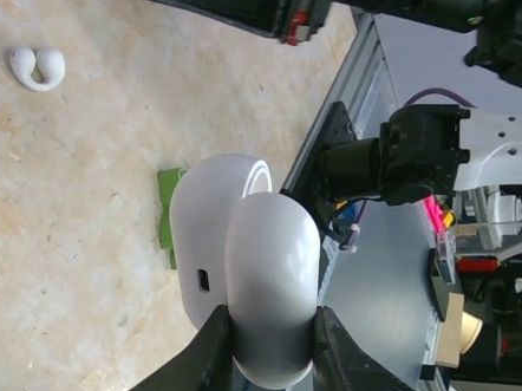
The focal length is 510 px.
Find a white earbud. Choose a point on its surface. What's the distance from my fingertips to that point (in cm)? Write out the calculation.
Where the fingertips would meet: pixel (275, 320), depth ≈ 14.9 cm
White earbud: pixel (49, 62), depth ≈ 26.7 cm
Ahead = object depth - fingertip depth = 26.7 - 14.9 = 11.8 cm
Right of the fingertips ≈ -11.9 cm
Down from the fingertips ≈ -12.0 cm
Total distance = √(ahead² + right² + down²) = √(11.8² + (-11.9)² + (-12.0)²) = 20.6 cm
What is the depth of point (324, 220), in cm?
55.3
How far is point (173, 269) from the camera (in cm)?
36.3
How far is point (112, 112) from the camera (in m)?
0.32
